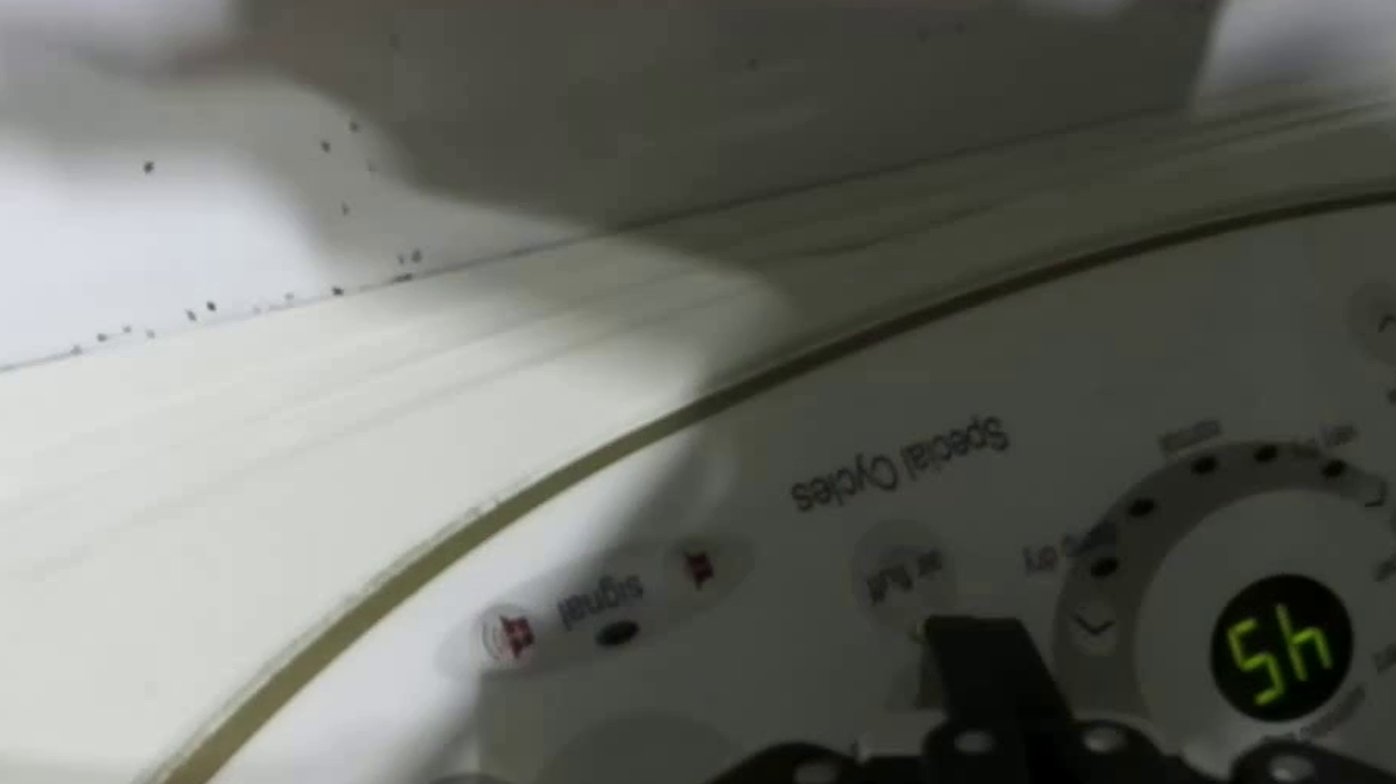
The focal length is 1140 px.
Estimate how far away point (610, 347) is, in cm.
17.5
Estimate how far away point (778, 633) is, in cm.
17.5
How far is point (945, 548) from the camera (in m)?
0.188
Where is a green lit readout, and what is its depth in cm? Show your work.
Pixel: (1281, 646)
Edges: (1232, 598), (1331, 697)
Apparent size = sqrt((1331 - 1232)^2 + (697 - 598)^2) = 140 px
Actual size ≈ 2.7 cm
Depth = focal length * actual size / apparent size = 1140 * 2.7 / 140 = 22.0 cm
